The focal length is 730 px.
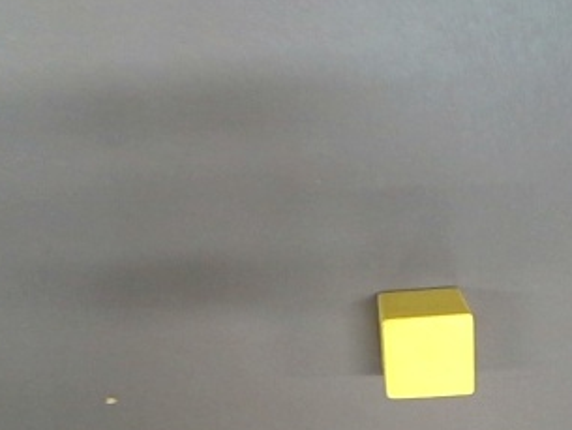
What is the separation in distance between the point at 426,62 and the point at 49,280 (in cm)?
26.2

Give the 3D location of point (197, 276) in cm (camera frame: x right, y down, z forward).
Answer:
(-5.4, 3.9, 44.8)

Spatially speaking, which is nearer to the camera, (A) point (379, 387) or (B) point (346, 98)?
(B) point (346, 98)

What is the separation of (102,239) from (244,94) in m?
0.124

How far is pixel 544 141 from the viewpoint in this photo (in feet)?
1.358

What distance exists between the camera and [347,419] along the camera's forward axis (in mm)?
460

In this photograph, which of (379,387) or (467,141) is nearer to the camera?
(467,141)

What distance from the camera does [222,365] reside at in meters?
0.459

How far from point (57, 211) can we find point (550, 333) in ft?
1.019

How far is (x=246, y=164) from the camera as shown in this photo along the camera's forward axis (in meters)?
0.431

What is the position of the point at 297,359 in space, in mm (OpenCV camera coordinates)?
(7, 92, 454)

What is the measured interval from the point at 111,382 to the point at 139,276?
7.5 cm

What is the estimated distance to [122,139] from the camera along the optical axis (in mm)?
433

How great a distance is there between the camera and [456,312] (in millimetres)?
398

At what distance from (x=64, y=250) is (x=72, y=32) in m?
0.129

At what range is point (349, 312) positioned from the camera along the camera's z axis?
1.460 ft

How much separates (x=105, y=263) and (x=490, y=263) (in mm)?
234

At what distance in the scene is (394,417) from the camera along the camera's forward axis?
458mm

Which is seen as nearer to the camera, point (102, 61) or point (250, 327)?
point (102, 61)

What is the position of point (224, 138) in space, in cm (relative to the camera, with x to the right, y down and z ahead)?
(-3.6, -4.4, 42.8)

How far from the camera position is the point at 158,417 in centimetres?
47.0
